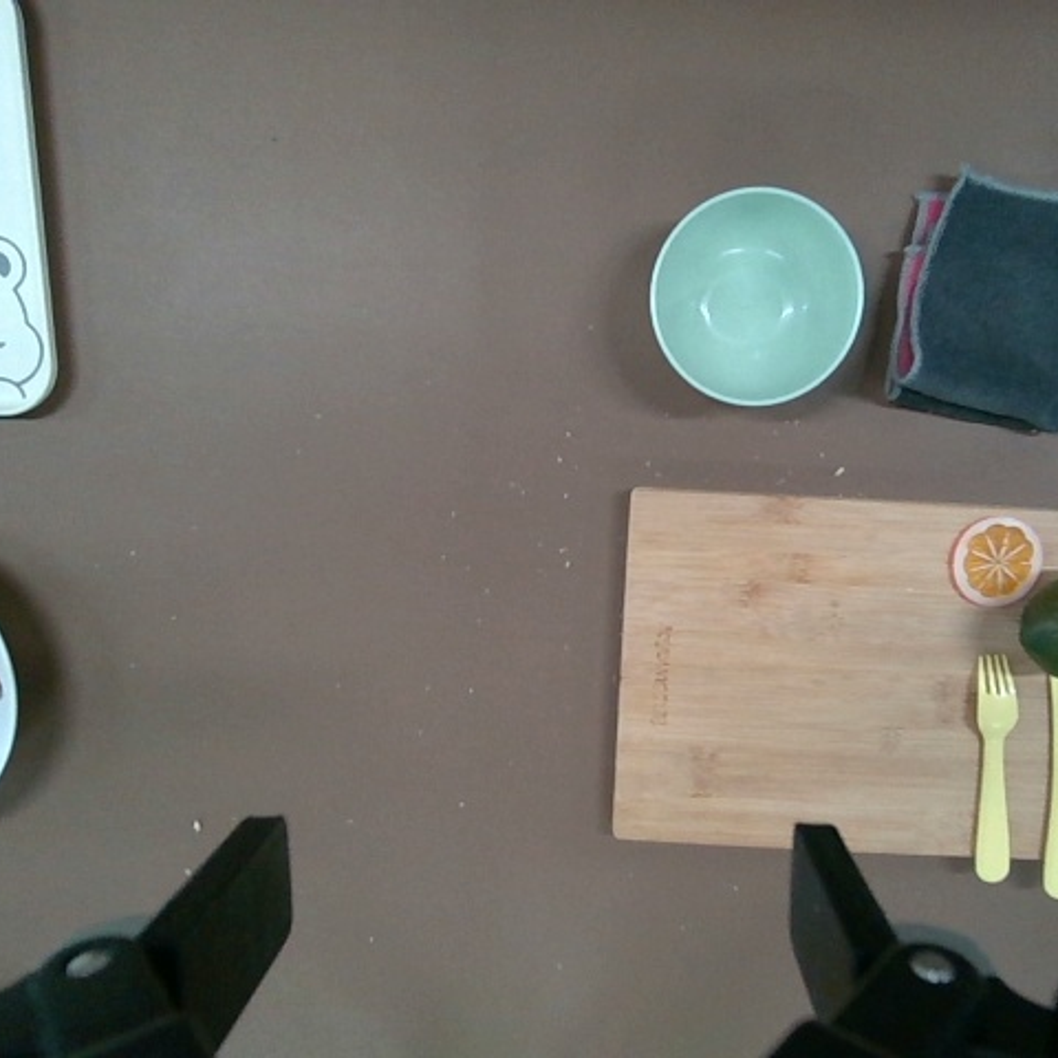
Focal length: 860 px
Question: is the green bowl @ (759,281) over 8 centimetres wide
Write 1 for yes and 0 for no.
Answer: 1

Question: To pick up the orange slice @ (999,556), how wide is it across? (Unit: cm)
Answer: Close to 5.7 centimetres.

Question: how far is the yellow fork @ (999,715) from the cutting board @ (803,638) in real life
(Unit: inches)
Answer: Close to 5.3 inches.

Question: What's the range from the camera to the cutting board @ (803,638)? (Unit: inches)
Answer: 21.6 inches, roughly.

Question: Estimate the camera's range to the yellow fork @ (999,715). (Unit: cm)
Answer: Roughly 54.3 centimetres.

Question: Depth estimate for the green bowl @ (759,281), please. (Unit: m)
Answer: Looks like 0.508 metres.

